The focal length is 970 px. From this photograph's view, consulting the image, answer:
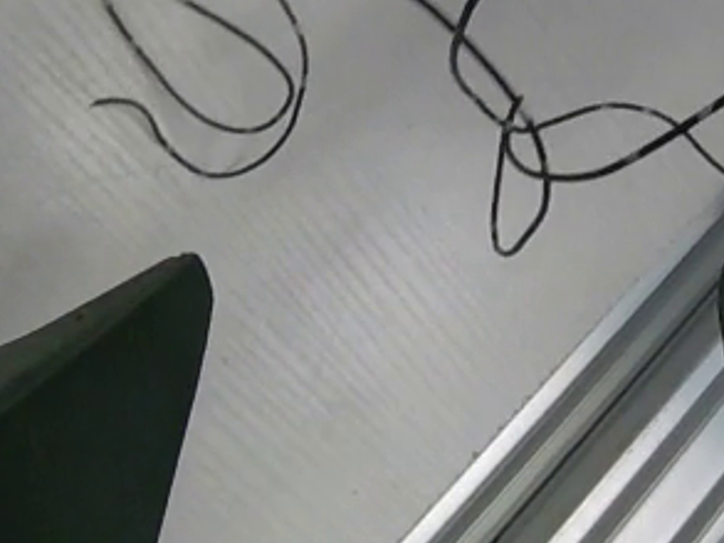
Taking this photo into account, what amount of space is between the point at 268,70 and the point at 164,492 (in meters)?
0.162

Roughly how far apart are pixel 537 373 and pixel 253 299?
0.098 meters

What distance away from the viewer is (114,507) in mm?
120

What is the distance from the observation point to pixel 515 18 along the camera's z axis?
30.0 cm

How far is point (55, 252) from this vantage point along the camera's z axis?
0.261 m

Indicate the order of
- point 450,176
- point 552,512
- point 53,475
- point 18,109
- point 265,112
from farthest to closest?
point 552,512, point 450,176, point 265,112, point 18,109, point 53,475

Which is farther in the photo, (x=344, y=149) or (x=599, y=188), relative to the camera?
(x=599, y=188)

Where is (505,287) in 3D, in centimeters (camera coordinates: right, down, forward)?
(4.6, 0.5, 30.8)

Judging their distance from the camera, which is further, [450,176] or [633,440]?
[633,440]

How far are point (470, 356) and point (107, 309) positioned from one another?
0.641 ft

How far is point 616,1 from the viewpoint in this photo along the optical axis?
313 mm

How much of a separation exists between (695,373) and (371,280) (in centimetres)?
13.0

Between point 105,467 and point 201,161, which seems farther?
point 201,161

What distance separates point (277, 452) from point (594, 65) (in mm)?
158

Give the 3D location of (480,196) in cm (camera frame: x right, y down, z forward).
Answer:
(3.7, -2.4, 30.2)

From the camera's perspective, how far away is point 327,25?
279 millimetres

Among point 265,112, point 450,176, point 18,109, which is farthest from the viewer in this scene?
point 450,176

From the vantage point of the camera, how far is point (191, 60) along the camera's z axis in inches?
10.52

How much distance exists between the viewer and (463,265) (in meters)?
0.303

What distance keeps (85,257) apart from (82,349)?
160mm

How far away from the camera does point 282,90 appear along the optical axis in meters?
0.277

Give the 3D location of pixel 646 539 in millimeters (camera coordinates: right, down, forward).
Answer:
(99, 93, 339)

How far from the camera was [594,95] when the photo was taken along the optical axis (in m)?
0.313
